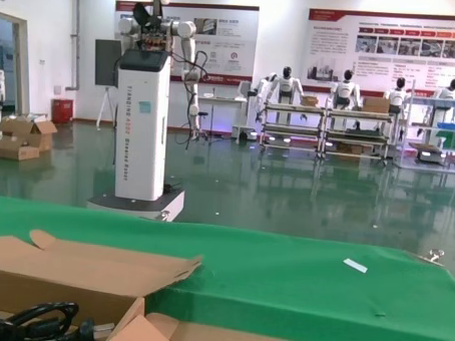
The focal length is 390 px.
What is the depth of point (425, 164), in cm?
575.0
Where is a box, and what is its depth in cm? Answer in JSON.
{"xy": [373, 105], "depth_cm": 566.6}
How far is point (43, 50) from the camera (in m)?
6.335
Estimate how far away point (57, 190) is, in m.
3.688
